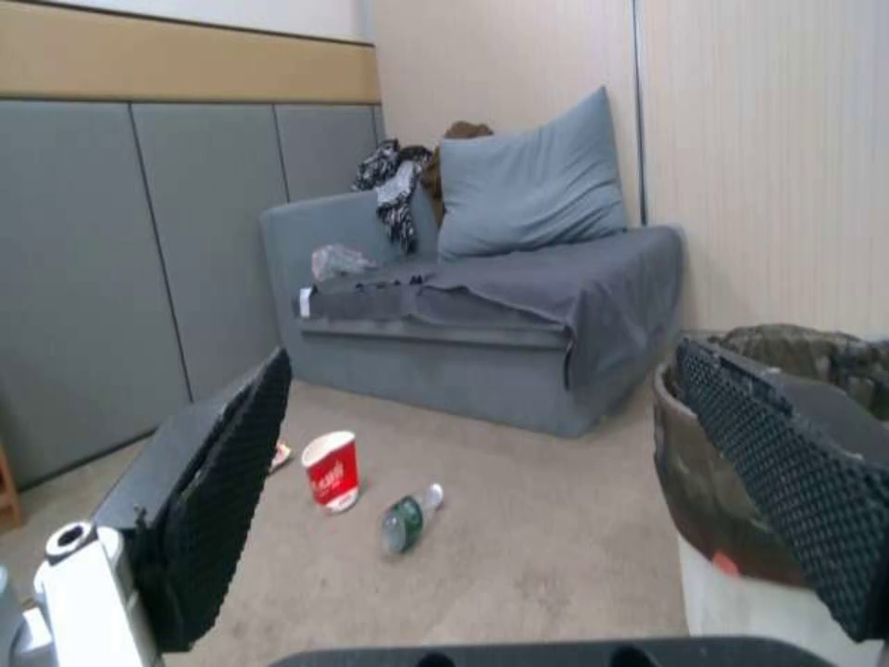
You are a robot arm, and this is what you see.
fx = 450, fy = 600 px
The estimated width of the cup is 10 centimetres.
